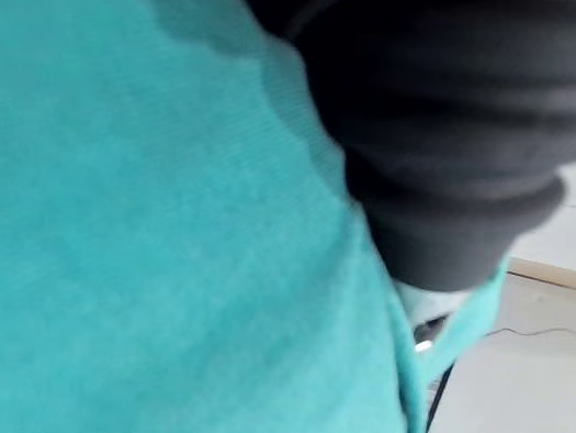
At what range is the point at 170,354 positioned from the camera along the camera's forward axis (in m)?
0.065

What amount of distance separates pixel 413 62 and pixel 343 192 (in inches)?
1.04

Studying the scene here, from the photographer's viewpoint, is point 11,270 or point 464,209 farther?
point 464,209

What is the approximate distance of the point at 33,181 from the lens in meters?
0.049

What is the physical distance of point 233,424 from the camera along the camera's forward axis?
6.7 centimetres

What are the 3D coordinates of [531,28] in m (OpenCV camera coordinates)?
(0.039, -0.030, 0.055)

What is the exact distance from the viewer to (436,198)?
2.69 inches

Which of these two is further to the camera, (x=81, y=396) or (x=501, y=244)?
(x=501, y=244)

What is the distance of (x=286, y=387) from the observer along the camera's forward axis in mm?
68

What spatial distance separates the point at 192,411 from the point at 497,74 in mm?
82

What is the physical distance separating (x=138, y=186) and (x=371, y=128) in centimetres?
4.7

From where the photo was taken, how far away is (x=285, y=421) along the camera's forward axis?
0.227ft

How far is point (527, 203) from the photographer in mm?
68

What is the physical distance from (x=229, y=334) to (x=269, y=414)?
0.018m

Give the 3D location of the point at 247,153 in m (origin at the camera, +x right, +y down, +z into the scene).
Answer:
(-0.009, -0.013, 0.071)

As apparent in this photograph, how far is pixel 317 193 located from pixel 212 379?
0.145ft

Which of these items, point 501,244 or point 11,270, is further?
point 501,244

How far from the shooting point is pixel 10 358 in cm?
4.6

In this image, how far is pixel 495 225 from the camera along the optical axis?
7.0cm

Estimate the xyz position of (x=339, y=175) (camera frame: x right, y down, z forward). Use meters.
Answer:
(0.011, -0.009, 0.071)
